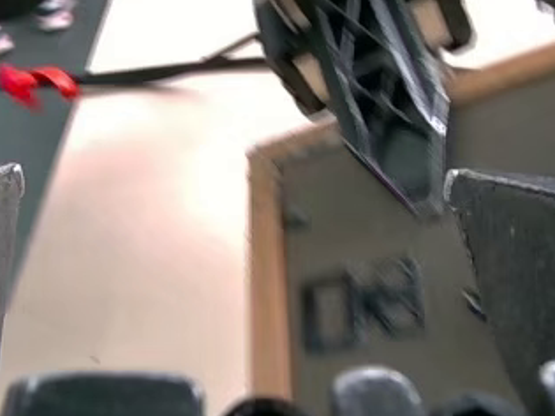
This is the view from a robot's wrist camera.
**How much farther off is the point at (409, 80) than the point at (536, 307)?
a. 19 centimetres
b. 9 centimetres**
b. 9 centimetres

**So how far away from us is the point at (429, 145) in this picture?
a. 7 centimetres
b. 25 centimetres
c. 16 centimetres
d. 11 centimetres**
c. 16 centimetres

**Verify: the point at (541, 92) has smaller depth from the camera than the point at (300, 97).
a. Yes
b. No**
a. Yes

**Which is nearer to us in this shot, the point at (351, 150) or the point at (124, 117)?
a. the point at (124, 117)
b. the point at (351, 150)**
b. the point at (351, 150)

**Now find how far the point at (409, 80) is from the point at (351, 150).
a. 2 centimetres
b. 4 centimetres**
a. 2 centimetres

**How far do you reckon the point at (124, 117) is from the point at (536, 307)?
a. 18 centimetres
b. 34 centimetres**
b. 34 centimetres

